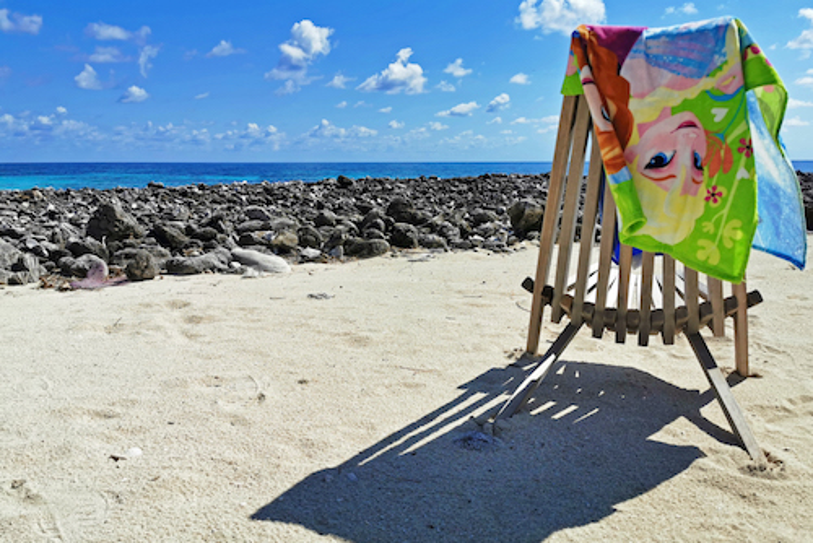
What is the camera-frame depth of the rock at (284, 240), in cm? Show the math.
Opposite edges: (269, 242), (299, 242)
Real size across the line of sight ≈ 38.2 cm
Size in the image = 299 - 269 = 30 px
Focal length ≈ 580 px
Distance from the camera = focal length * real size / size in the image = 580 * 38.2 / 30 = 738.5 cm
